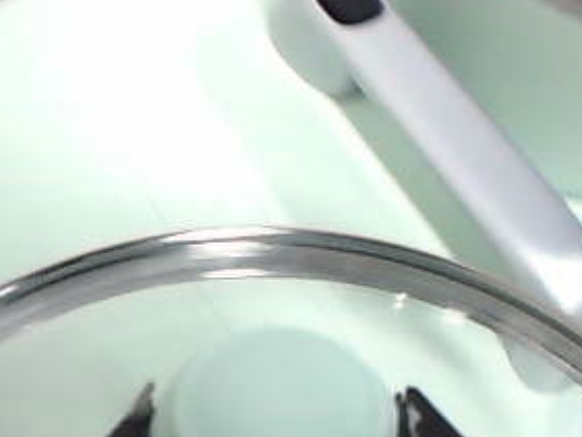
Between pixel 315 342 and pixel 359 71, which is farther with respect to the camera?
pixel 359 71

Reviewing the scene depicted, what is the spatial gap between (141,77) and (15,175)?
5.2 cm

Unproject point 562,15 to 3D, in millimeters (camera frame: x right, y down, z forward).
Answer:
(76, -57, 266)

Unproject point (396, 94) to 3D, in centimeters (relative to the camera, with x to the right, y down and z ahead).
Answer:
(3.0, -3.5, 26.3)

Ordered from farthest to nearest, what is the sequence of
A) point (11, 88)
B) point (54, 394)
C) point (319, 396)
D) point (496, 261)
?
point (11, 88), point (496, 261), point (54, 394), point (319, 396)

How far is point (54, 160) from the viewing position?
0.932 feet

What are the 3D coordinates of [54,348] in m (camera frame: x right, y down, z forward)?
(-0.043, 0.024, 0.172)

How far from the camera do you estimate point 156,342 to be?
178mm

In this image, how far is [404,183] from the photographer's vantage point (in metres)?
0.285

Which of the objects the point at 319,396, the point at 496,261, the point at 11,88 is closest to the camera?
the point at 319,396

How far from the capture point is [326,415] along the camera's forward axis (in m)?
0.105

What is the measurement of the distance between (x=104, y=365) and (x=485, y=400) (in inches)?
2.83

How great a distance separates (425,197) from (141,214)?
0.275 feet

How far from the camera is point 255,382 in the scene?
10.8 centimetres

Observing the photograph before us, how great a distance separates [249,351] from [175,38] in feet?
0.712

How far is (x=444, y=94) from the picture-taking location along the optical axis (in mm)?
262

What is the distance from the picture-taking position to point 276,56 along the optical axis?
0.311 meters

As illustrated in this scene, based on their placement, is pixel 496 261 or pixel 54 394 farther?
pixel 496 261

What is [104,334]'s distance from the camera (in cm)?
17.6

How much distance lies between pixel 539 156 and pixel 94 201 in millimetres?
148

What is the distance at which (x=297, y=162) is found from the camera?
29.0 cm

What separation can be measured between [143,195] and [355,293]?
0.110 m

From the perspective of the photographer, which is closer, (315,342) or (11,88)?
(315,342)
